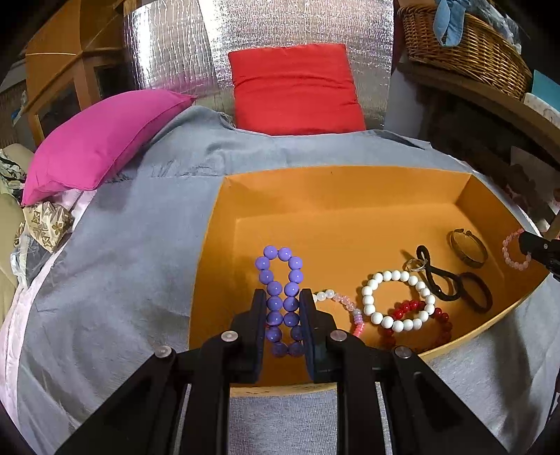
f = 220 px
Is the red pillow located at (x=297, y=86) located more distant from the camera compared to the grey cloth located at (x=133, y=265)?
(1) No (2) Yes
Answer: (2) Yes
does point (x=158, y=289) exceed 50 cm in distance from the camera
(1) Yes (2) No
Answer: (2) No
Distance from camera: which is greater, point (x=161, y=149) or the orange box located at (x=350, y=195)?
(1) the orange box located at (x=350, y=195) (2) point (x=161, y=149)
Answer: (2) point (x=161, y=149)
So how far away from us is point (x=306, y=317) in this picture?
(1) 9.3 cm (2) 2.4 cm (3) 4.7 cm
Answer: (1) 9.3 cm
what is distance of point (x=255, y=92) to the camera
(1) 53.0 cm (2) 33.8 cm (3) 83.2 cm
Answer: (1) 53.0 cm
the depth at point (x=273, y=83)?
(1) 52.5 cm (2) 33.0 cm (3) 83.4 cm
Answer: (1) 52.5 cm
